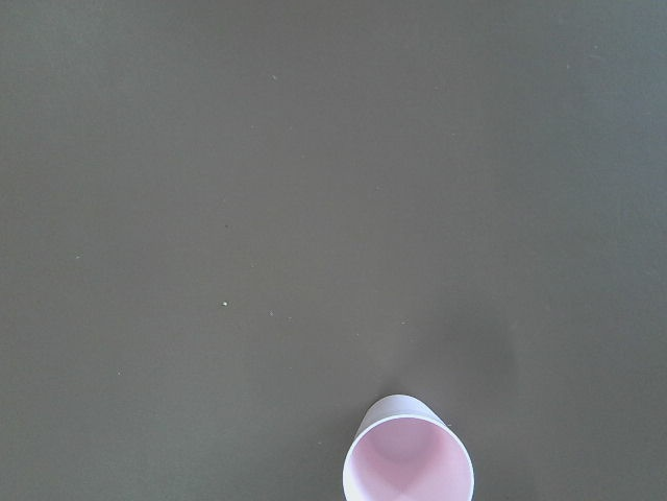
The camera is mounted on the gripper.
**Question:** need distance the spot at pixel (640, 151) to the spot at pixel (401, 287)
Give it in inches.
**Answer:** 8.0 inches

**Question:** Quick one: depth of the spot at pixel (401, 287)? Give it in inches.
**Answer:** 14.5 inches

**Question:** The spot at pixel (294, 30) from the spot at pixel (116, 229), distance? Give it in inches.
**Answer:** 8.2 inches

**Question:** What's the depth to the spot at pixel (232, 211)? Give it in inches.
**Answer:** 14.9 inches

**Question:** please estimate depth for the spot at pixel (229, 96)
Give it in inches.
**Answer:** 15.0 inches

**Question:** Straight-line distance, the spot at pixel (229, 96) to the spot at pixel (104, 19)? Give it in inches.
**Answer:** 4.8 inches

**Question:** distance from camera to the spot at pixel (294, 30)? Give it in inches.
**Answer:** 14.9 inches

